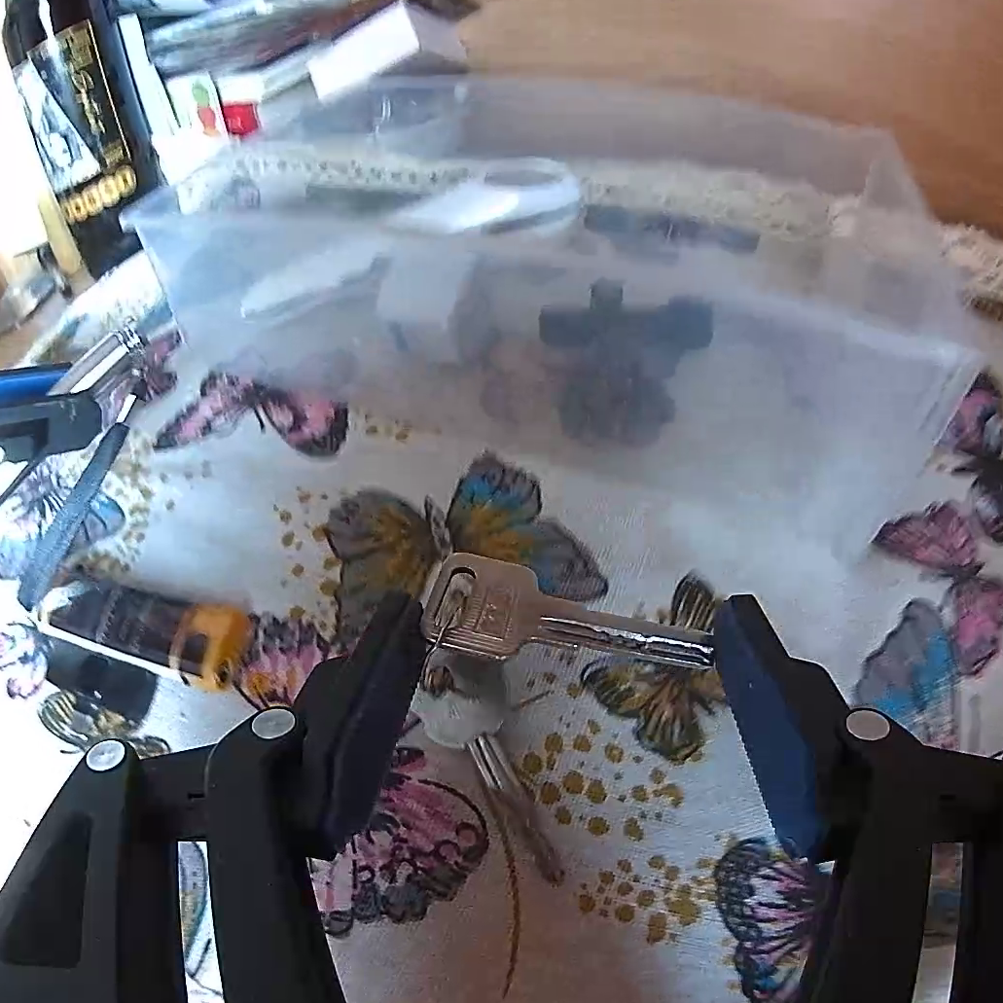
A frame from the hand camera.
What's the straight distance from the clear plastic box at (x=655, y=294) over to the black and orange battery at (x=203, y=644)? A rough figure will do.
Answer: 5 in
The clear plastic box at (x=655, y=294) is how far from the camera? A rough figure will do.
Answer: 5 in
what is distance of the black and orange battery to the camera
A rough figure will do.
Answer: 5 in
